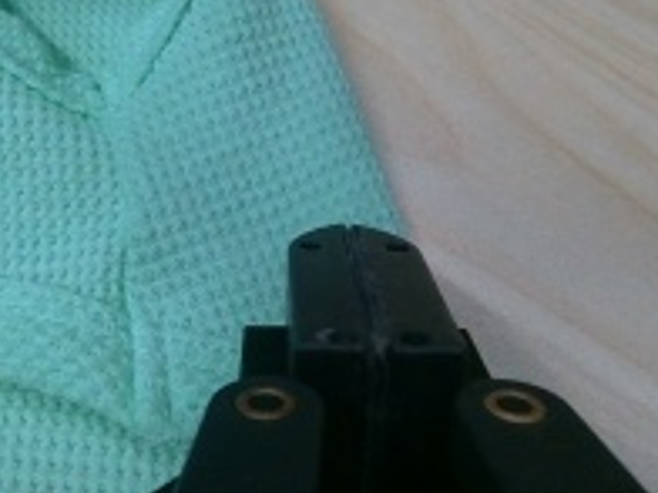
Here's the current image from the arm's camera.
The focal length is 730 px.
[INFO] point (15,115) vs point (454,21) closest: point (15,115)
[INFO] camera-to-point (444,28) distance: 14 cm
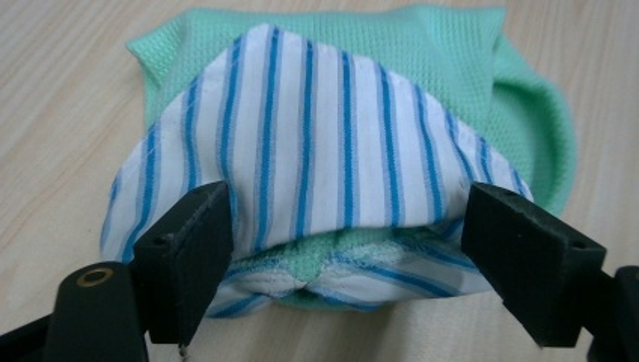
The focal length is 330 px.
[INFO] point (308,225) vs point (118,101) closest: point (308,225)
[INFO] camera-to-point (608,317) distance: 6 cm
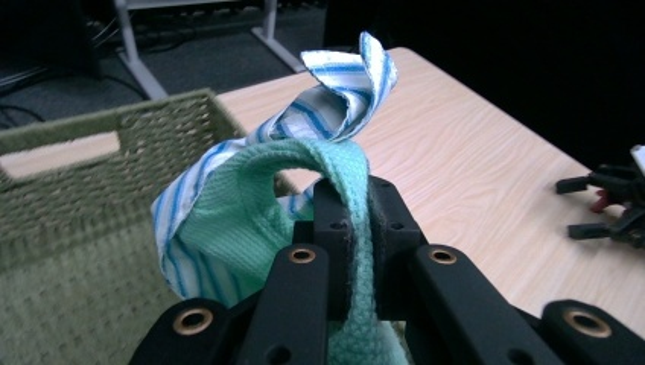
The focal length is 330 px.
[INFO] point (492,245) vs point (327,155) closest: point (327,155)
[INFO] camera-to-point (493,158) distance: 54 cm
